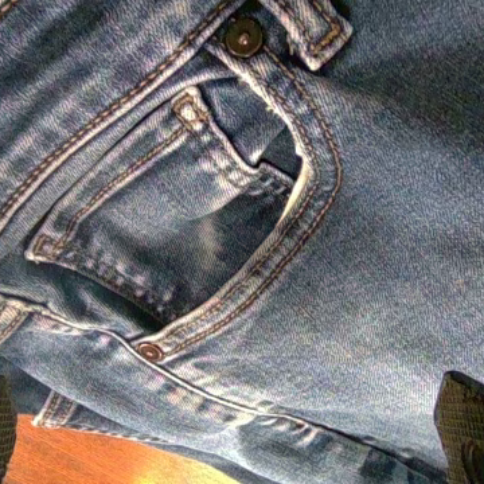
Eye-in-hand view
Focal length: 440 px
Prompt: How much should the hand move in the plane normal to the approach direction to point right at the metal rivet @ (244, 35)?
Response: It's 0.2 in right and 2.8 in up in the gripper's frame.

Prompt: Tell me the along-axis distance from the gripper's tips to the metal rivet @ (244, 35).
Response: Looks like 3.6 in.

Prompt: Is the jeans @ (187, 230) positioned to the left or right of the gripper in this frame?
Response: My answer: left.

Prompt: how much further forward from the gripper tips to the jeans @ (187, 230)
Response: 4.0 in from the fingertips.

